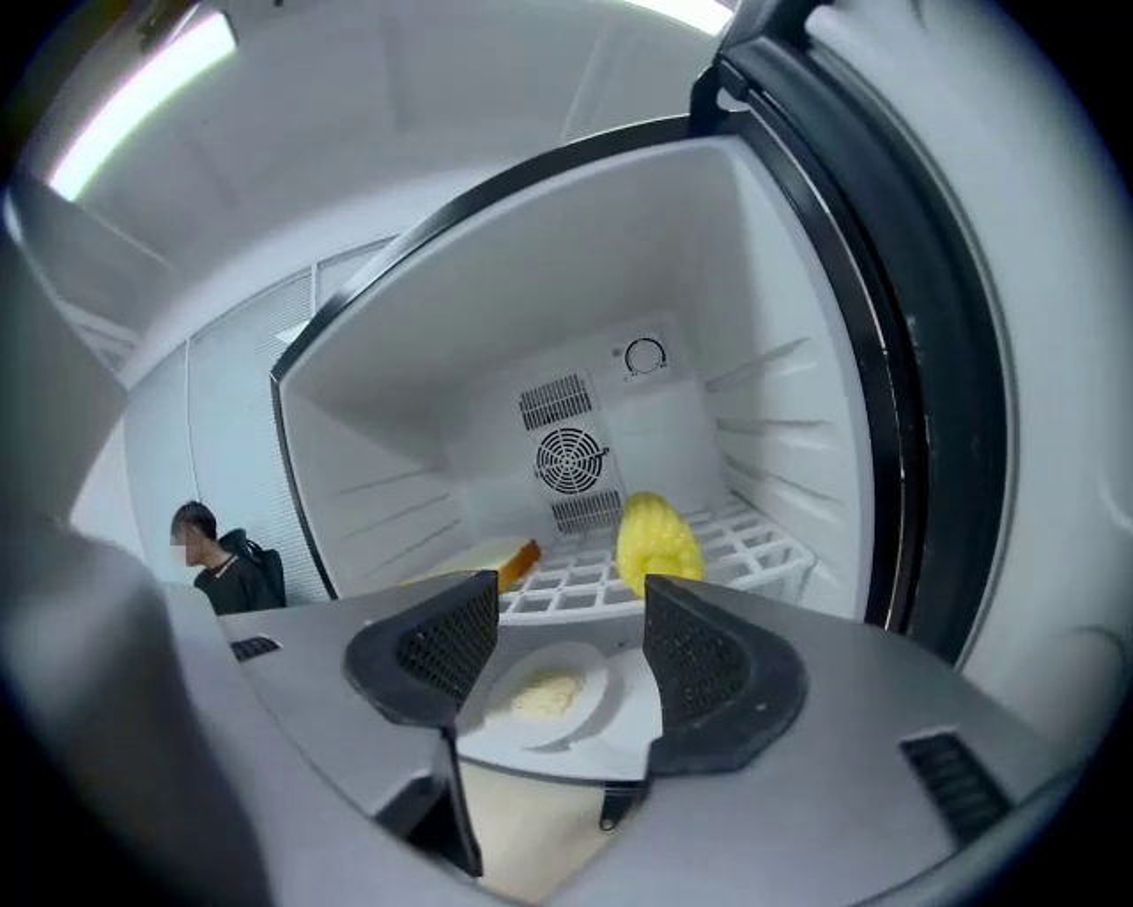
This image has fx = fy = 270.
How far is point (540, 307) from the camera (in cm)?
20.6
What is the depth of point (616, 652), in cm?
26.6
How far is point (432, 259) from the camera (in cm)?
11.6
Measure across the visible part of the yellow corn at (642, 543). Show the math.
Actual span ≈ 4.3 cm
Endpoints: (616, 552), (691, 529)
Apparent span = √((691 - 616)² + (552 - 529)²) = 78 px
